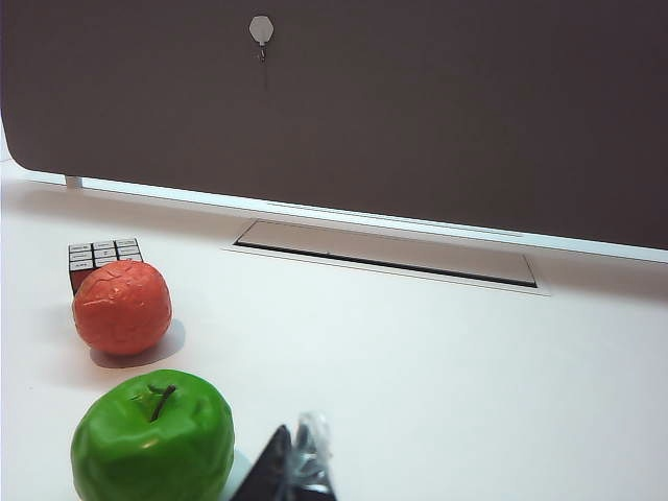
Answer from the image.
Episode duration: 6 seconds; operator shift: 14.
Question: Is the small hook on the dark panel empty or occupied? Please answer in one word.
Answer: Empty

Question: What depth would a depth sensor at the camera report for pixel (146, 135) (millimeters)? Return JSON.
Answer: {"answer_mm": 695}

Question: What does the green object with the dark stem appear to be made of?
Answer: It appears to be made of glossy plastic.

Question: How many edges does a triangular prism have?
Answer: Nine edges

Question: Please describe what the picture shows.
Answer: The picture shows a green apple, an orange-red round fruit and a puzzle cube on a white table in front of a dark panel, with part of a gripper at the bottom edge.

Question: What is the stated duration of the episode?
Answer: The stated duration of the episode is 6 seconds.

